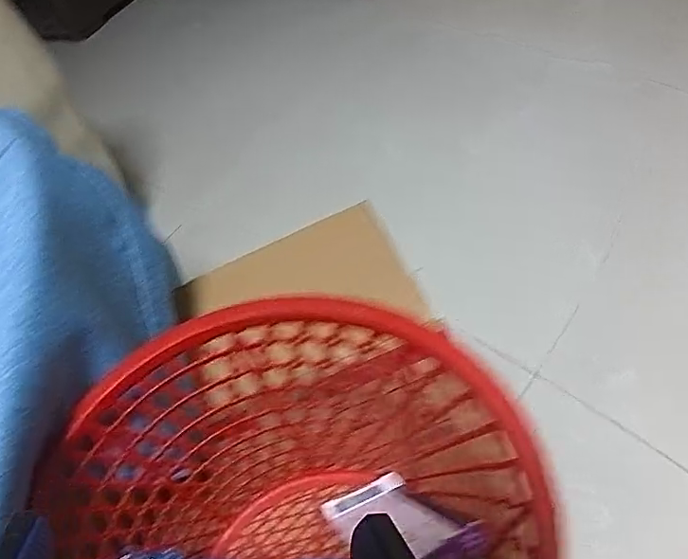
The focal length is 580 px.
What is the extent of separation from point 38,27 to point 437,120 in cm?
217.8

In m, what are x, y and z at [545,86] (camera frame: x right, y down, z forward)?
(0.468, -0.434, 1.213)

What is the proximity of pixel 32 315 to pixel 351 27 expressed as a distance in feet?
5.07

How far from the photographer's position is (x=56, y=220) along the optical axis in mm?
314

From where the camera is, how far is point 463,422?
24.0 centimetres

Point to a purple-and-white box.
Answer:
(386, 504)

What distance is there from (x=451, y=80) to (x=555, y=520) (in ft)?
4.15

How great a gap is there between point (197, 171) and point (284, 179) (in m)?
0.26

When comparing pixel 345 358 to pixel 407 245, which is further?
pixel 407 245

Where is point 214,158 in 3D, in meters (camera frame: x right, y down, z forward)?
(-0.304, -0.299, 1.383)

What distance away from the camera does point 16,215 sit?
1.021ft

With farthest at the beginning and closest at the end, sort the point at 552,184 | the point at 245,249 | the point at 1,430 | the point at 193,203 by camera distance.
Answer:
the point at 193,203
the point at 245,249
the point at 552,184
the point at 1,430

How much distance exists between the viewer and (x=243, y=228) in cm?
119.5

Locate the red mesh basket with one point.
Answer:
[376, 352]

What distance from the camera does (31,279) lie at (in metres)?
0.27

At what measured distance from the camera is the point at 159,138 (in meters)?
1.52

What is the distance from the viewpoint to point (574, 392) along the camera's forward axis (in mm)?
793

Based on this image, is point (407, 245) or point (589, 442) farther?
point (407, 245)

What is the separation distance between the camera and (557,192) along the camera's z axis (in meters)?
1.03
